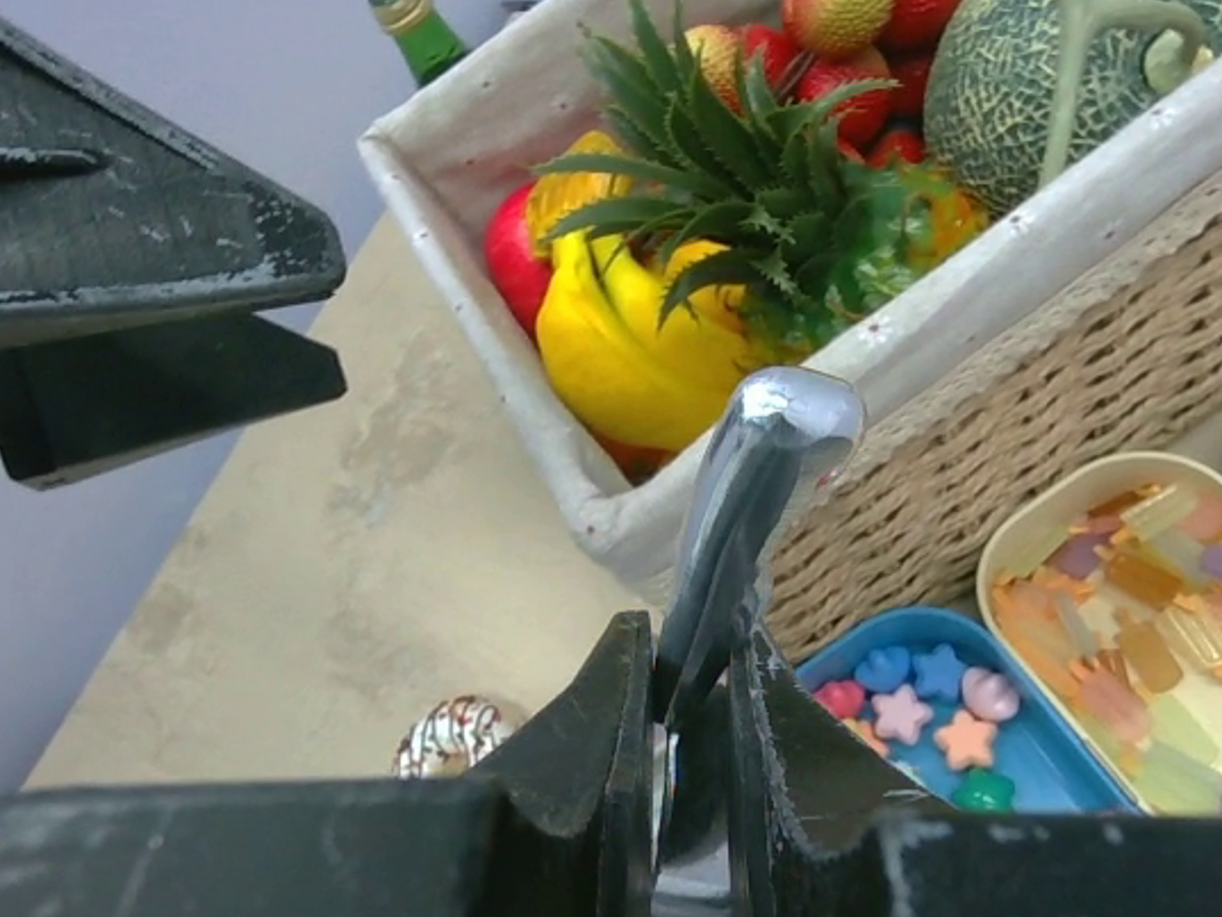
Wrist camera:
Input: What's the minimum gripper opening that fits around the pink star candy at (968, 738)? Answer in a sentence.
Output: Width-wise, the pink star candy at (968, 738) comes in at 0.02m.
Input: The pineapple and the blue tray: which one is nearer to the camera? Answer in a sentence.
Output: In this photo, of the pineapple and the blue tray, the one closer to the camera is the pineapple.
